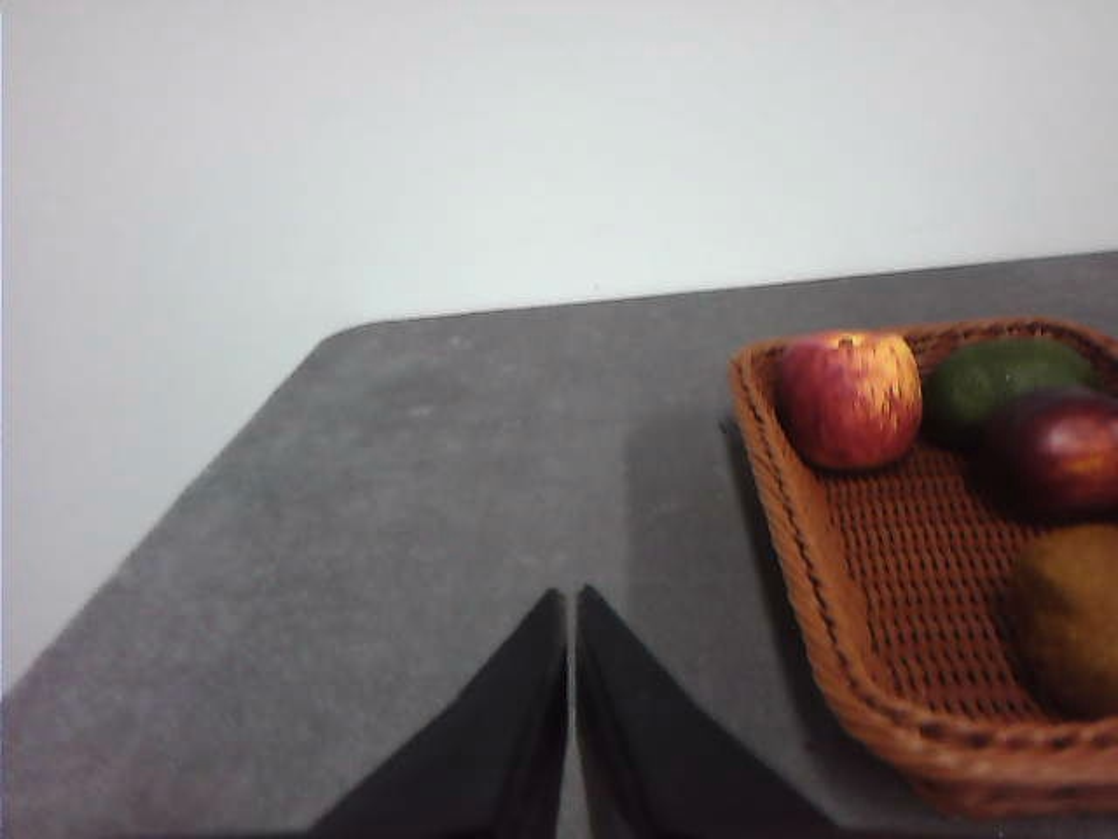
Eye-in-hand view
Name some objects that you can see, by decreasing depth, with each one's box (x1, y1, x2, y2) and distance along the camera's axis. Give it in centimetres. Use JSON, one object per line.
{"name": "green avocado", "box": [922, 337, 1097, 446], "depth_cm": 39.9}
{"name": "red apple", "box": [777, 332, 922, 468], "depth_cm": 38.4}
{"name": "brown wicker basket", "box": [730, 318, 1118, 816], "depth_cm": 34.2}
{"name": "red apple", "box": [985, 386, 1118, 517], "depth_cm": 33.6}
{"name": "brown potato", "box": [1010, 524, 1118, 717], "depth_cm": 26.4}

